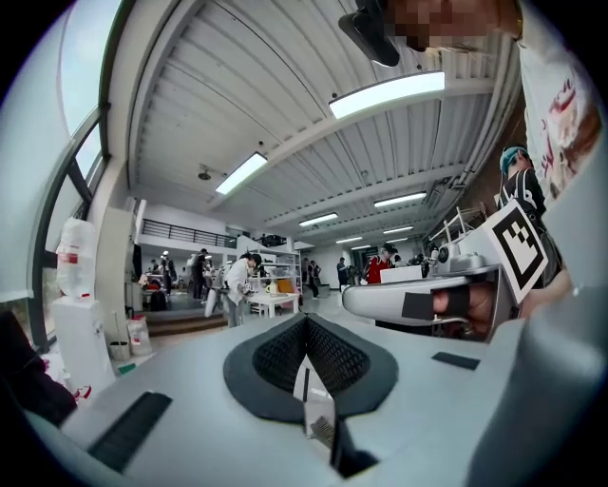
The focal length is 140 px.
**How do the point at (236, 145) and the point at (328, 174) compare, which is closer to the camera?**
point at (236, 145)

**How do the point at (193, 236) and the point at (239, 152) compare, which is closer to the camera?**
point at (239, 152)

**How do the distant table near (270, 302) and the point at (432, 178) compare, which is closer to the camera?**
distant table near (270, 302)

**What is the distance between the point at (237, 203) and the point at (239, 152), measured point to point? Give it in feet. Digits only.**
5.8

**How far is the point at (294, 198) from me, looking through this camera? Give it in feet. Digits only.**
11.6

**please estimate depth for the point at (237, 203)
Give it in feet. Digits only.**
11.5

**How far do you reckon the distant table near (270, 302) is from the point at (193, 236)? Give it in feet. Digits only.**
27.7

